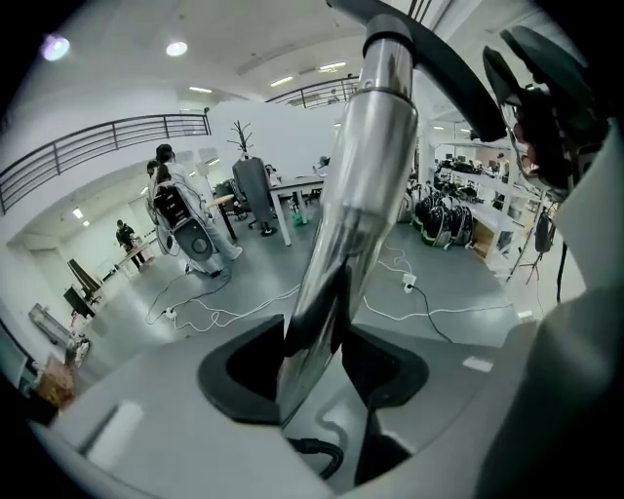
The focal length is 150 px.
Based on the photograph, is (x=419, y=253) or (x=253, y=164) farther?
(x=253, y=164)

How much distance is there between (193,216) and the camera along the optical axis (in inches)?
47.54

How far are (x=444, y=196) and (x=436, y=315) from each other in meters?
1.604

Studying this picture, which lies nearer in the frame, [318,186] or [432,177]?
[318,186]

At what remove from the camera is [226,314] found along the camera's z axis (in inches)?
43.91

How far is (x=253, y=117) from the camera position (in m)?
3.212

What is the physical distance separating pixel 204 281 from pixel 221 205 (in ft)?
4.293

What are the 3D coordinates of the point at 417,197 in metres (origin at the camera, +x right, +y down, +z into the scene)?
(1.491, -0.694, 1.752)

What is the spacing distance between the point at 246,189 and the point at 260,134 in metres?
2.852

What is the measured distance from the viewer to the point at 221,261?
1.929 metres

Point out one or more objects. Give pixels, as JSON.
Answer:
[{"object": "shiny silver metal wand", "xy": [365, 185]}]

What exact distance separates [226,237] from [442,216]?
340.4cm

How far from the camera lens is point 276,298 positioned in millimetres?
1200

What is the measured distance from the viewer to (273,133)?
3.397 meters

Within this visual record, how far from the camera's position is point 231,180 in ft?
13.416

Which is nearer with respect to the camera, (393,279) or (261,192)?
(393,279)

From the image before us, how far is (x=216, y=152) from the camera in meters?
4.025

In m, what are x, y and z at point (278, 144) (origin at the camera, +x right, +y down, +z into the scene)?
(-0.920, -2.828, 3.553)
